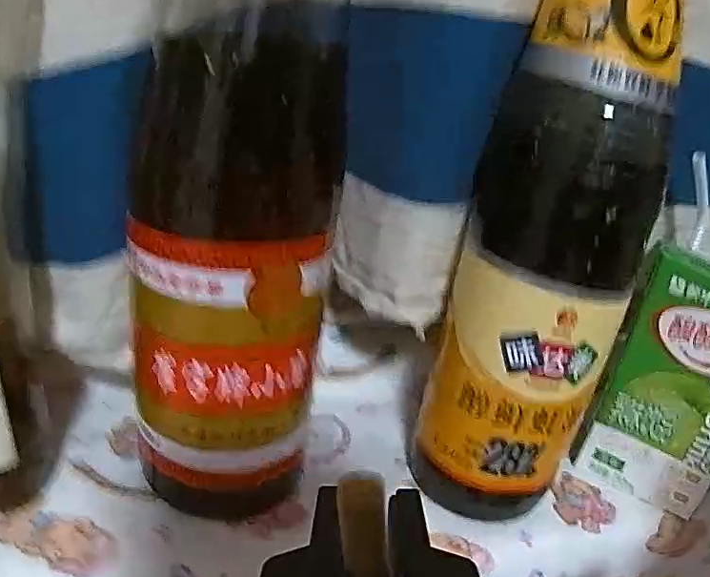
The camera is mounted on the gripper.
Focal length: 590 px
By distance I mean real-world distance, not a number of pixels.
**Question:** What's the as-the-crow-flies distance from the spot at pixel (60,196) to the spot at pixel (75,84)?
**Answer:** Approximately 3.5 centimeters

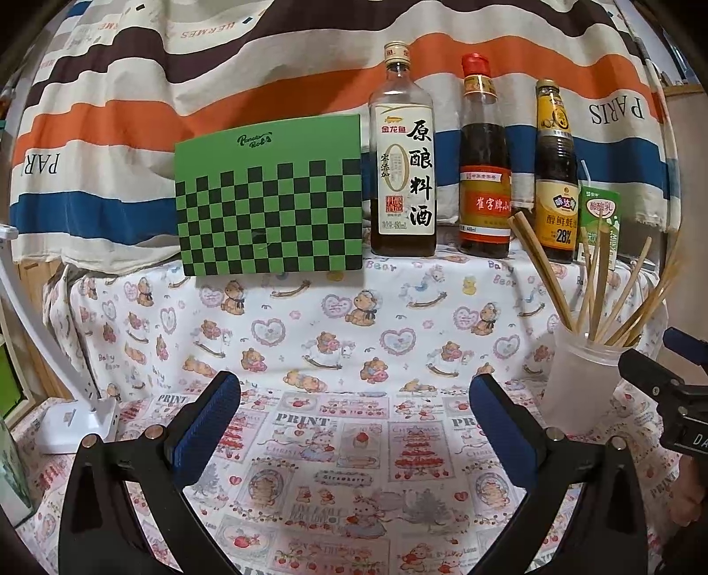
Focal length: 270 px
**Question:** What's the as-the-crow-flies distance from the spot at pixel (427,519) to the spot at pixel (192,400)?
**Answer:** Approximately 26.8 centimeters

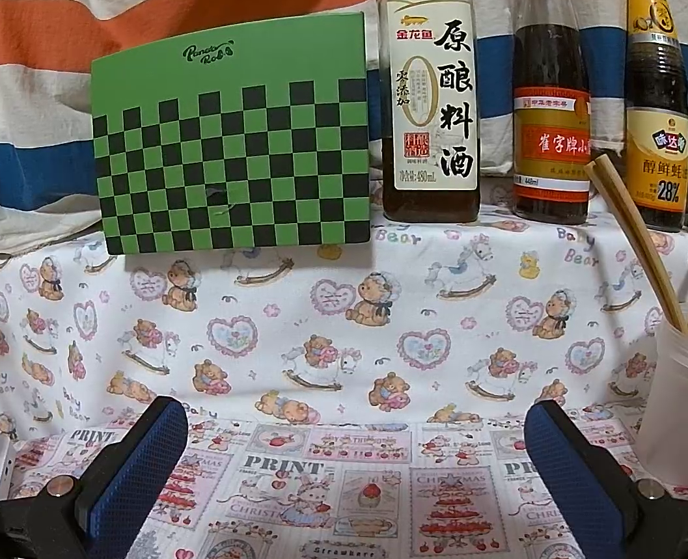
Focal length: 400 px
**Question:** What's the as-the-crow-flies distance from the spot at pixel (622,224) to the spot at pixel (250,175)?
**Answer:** Approximately 22.0 centimeters

